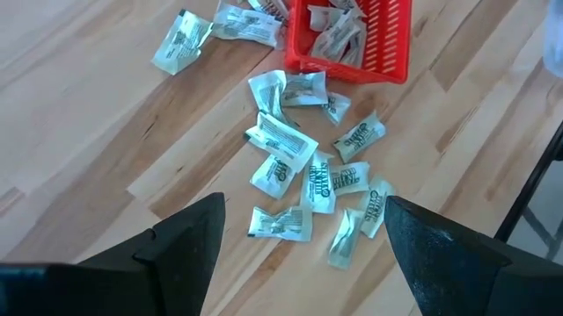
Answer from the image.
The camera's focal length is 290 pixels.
How far does the camera sit from pixel x=156, y=234?
(a) 4 centimeters
(b) 3 centimeters
(c) 7 centimeters
(d) 2 centimeters
Answer: c
If I'm looking through this camera, how far away is pixel x=88, y=165?
(a) 13 centimeters
(b) 38 centimeters
(c) 22 centimeters
Answer: c
From this vantage point, how far off is pixel x=332, y=263?
(a) 29 centimeters
(b) 56 centimeters
Answer: a
Less than 22 centimeters from the camera: is that where pixel x=484, y=87 is?
(a) No
(b) Yes
Answer: a
Does pixel x=548, y=48 or pixel x=265, y=38 sit farther from the camera?
(a) pixel x=548, y=48
(b) pixel x=265, y=38
Answer: a
